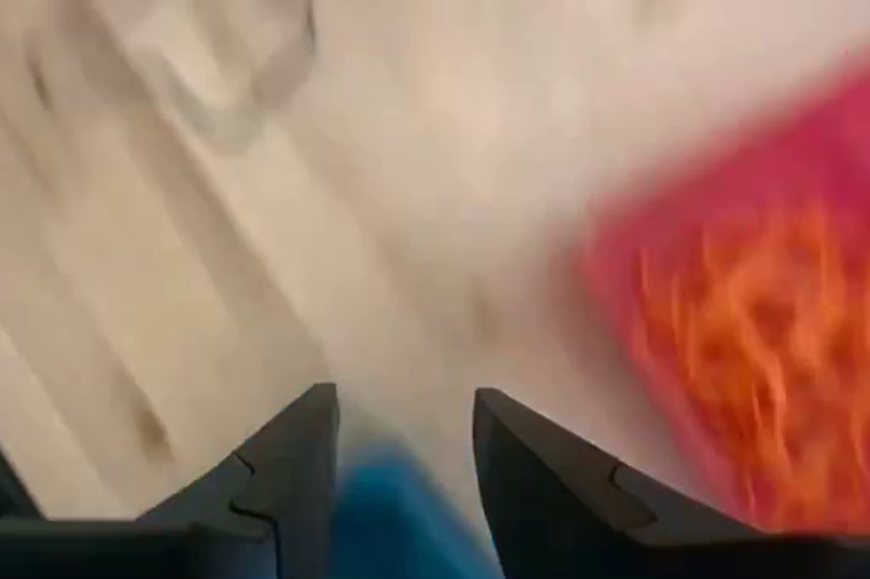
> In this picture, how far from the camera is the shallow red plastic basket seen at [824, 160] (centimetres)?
~21.3 centimetres
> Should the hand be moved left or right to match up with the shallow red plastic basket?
right
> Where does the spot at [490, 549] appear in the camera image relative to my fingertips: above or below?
below
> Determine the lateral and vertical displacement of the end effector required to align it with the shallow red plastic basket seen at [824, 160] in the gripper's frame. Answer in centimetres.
17.1 centimetres right, 3.6 centimetres up
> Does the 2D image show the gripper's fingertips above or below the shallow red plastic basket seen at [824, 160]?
below
